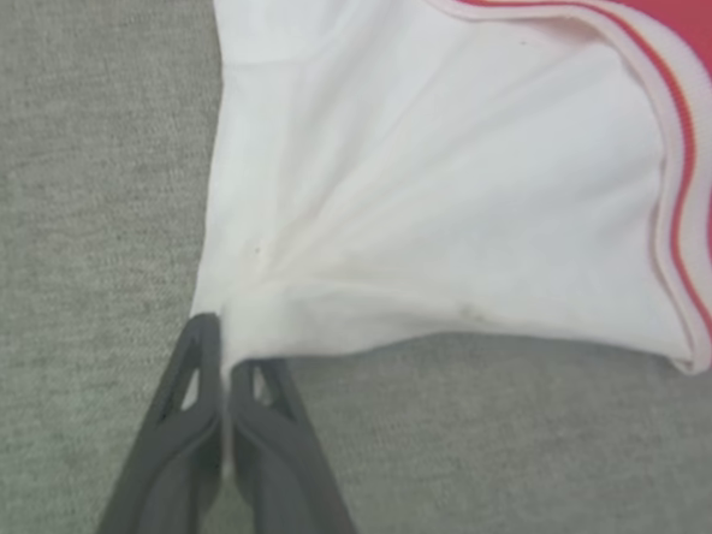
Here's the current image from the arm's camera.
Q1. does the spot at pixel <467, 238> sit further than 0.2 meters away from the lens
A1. No.

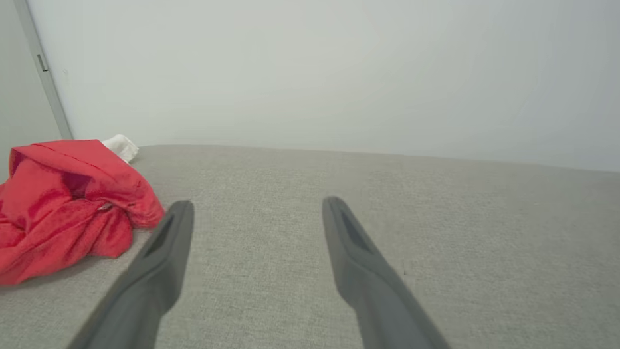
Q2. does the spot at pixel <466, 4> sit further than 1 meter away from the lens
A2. No.

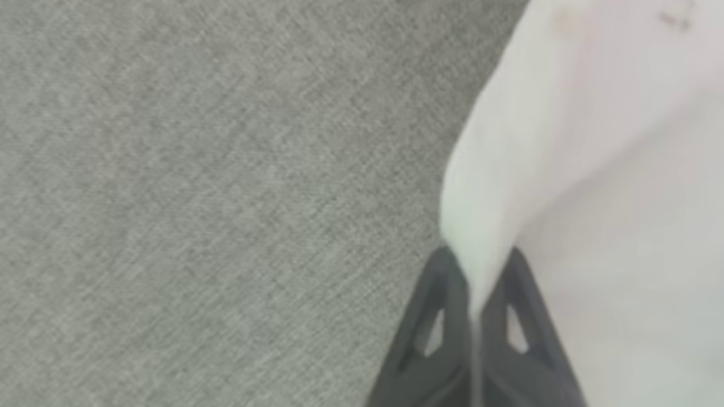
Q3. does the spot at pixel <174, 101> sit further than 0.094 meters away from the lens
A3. Yes.

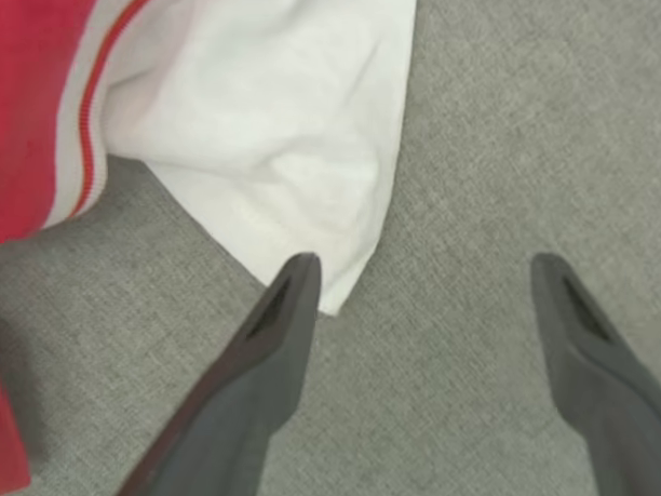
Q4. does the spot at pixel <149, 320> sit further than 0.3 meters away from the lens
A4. No.

